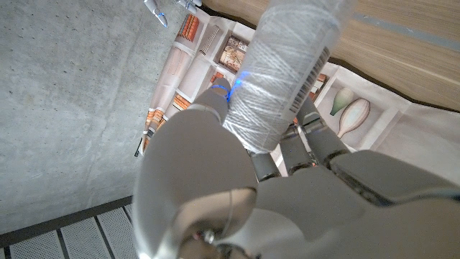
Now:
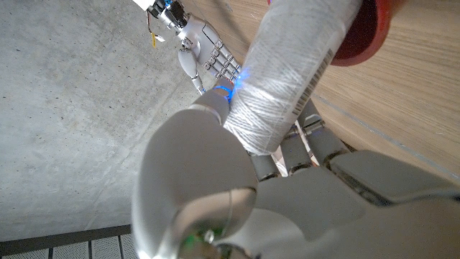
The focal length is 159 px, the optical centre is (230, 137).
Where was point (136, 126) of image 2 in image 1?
[105, 92]
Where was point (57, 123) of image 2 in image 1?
[7, 99]
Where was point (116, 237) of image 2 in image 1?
[120, 209]
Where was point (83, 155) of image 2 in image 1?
[54, 133]
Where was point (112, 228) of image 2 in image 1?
[114, 202]
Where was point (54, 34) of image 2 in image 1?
out of view
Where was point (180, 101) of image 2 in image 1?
[146, 55]
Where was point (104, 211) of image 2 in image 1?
[100, 187]
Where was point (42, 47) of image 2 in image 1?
out of view
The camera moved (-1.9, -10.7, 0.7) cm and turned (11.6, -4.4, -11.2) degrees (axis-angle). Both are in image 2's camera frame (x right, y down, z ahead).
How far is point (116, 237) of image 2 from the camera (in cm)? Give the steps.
In image 1: (120, 209)
Lens distortion: small, but non-square pixels can throw off triangulation
Depth by eye ≈ 129.3 cm
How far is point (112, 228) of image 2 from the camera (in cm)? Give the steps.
In image 1: (114, 202)
Lens distortion: small, but non-square pixels can throw off triangulation
Depth by eye ≈ 132.2 cm
